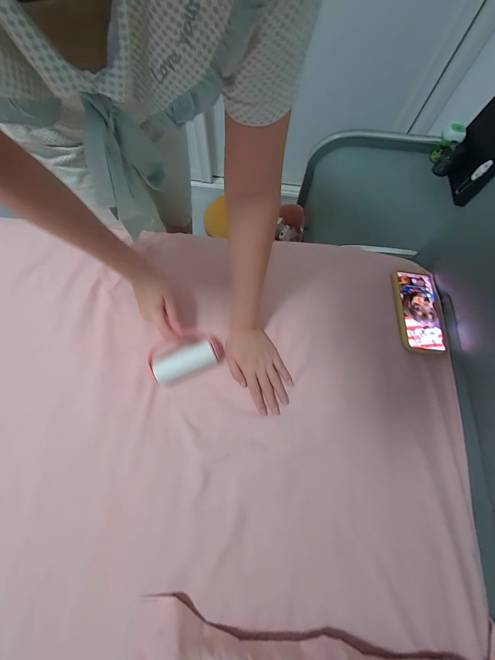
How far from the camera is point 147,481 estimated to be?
16.25 inches

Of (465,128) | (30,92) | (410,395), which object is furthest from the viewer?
(465,128)

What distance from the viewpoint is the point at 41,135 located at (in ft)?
1.337

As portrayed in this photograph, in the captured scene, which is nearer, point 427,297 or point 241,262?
point 241,262

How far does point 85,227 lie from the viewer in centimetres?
36.6

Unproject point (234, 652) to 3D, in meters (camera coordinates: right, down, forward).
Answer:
(-0.015, 0.375, 0.303)

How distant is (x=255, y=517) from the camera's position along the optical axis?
0.385 m

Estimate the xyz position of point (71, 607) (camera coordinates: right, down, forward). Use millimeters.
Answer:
(-241, 381, 357)

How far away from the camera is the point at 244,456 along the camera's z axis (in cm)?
41.3

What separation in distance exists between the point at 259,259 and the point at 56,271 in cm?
40.3

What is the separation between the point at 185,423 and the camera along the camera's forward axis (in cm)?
42.7

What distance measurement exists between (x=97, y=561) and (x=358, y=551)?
1.235 feet

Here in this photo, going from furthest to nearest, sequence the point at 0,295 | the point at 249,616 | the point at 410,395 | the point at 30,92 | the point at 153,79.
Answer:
the point at 0,295, the point at 410,395, the point at 249,616, the point at 153,79, the point at 30,92

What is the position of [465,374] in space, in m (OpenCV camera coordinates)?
(0.371, 0.076, 0.443)

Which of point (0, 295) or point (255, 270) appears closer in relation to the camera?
point (255, 270)

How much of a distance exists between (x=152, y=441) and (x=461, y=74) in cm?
135.3

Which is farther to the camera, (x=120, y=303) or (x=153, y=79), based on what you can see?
(x=120, y=303)

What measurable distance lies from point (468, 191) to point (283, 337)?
0.691 m

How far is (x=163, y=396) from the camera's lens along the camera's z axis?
1.455ft

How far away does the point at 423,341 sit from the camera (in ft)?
1.569

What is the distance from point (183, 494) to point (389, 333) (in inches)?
17.52

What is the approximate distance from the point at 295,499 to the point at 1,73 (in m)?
0.533

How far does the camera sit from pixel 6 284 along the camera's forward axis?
0.504 metres
